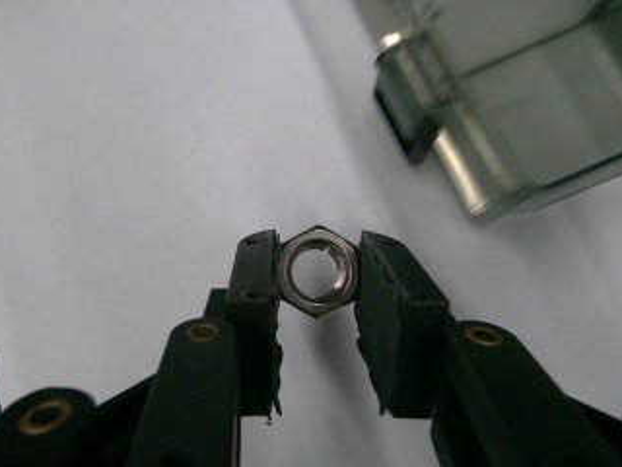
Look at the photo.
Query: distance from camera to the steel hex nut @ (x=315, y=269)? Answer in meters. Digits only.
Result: 0.122
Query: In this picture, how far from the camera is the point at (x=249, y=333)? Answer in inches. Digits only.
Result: 2.9
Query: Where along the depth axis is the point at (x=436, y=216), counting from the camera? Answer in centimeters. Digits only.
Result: 13.4
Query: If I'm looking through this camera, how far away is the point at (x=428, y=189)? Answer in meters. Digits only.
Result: 0.136
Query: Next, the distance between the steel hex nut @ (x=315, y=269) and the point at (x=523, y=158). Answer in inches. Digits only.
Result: 2.9
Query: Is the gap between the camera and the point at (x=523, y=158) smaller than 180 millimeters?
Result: Yep.
